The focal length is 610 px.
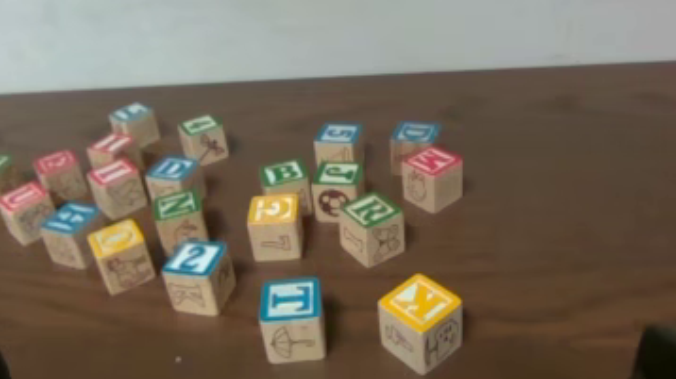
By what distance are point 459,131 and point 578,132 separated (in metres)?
0.090

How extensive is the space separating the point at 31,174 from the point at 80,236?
0.549 ft

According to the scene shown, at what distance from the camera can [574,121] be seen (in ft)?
1.635

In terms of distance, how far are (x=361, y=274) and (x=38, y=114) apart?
433 mm

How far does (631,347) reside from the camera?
1.000 ft

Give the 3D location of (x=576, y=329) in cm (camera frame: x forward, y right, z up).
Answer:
(31.8, 12.1, -7.1)

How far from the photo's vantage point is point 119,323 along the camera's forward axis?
352 mm

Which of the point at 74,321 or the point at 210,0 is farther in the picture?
the point at 210,0

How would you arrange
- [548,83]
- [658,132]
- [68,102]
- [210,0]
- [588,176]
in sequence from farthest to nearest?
[68,102], [210,0], [548,83], [658,132], [588,176]

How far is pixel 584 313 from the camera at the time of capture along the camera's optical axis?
326 millimetres

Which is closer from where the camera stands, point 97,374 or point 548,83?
point 97,374

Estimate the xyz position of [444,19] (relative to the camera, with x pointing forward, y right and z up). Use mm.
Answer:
(582, 101, 162)

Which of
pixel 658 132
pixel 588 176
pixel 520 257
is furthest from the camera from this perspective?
pixel 658 132

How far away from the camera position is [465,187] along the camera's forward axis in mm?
435

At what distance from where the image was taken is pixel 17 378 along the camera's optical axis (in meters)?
0.323

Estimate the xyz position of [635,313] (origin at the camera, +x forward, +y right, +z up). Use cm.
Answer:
(32.3, 15.3, -6.4)

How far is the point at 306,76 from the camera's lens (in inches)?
24.76

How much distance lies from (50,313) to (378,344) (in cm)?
20.0

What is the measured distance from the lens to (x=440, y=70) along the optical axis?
61.0 cm

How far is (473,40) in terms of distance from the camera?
0.591m

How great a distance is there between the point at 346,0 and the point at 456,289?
33.8 centimetres

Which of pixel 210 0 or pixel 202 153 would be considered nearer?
pixel 202 153
